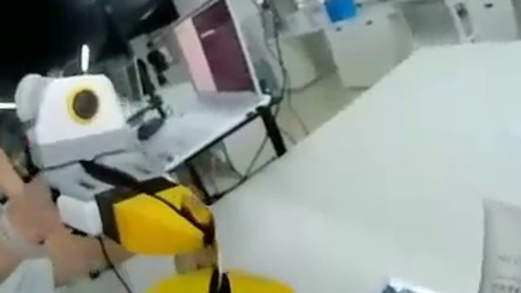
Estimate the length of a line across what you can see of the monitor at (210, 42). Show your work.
Real size ≈ 20.9 cm
Opposite edges: (199, 10), (228, 91)
Size in pixels = sqrt((228 - 199)^2 + (91 - 10)^2) = 86 px
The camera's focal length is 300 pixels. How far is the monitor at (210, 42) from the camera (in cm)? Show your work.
Distance from the camera = focal length * real size / size in pixels = 300 * 20.9 / 86 = 72.9 cm
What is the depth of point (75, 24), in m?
3.625
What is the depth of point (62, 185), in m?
0.175
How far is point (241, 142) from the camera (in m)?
2.063
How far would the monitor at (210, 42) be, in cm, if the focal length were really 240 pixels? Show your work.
Distance from the camera = focal length * real size / size in pixels = 240 * 20.9 / 86 = 58.3 cm
